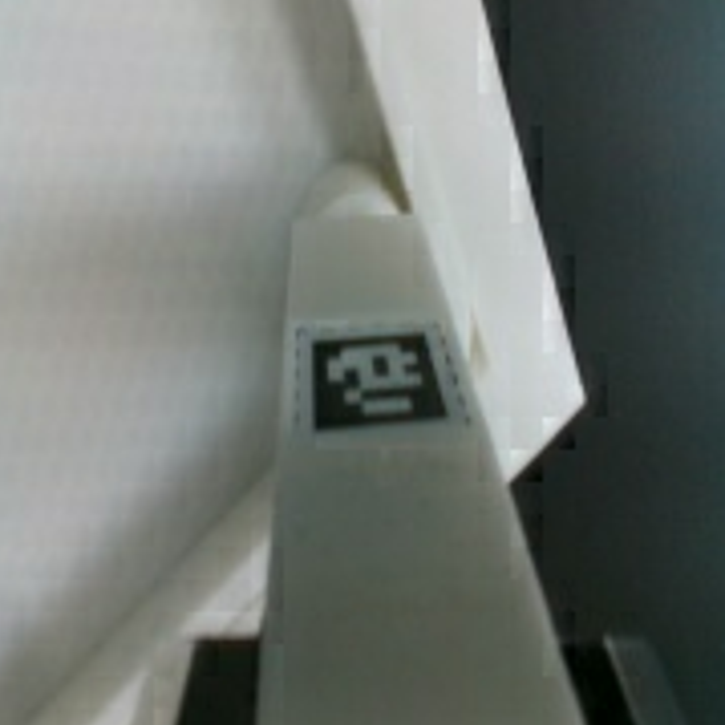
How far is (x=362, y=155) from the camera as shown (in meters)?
0.179

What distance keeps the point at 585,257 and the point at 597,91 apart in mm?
28

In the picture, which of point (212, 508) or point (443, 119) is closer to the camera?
point (443, 119)

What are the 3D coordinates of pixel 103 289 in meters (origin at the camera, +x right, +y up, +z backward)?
(-0.073, 0.012, -0.179)

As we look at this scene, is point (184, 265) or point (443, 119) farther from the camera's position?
point (184, 265)

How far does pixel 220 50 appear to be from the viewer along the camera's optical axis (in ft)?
0.558

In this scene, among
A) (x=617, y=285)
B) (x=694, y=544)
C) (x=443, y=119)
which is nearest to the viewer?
(x=443, y=119)

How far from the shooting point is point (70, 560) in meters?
0.192

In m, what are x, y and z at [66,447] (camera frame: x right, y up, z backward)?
(-0.086, -0.014, -0.186)

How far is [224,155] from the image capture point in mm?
175

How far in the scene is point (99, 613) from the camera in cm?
19.7

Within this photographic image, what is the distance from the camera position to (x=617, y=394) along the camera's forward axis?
0.671 feet

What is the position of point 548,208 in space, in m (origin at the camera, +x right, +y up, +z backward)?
(0.055, 0.026, -0.190)

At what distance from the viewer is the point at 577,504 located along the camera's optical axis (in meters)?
0.210

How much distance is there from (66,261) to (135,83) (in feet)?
0.113

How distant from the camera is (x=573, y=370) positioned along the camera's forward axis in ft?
0.559

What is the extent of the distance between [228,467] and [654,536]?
0.460ft

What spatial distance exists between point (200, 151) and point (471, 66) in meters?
0.074

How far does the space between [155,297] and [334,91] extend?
6.0cm

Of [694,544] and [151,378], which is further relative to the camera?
[694,544]

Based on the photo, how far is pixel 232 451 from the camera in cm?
19.2

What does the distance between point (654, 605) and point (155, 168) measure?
0.590 ft

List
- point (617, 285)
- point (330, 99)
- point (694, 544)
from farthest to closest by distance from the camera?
point (694, 544)
point (617, 285)
point (330, 99)
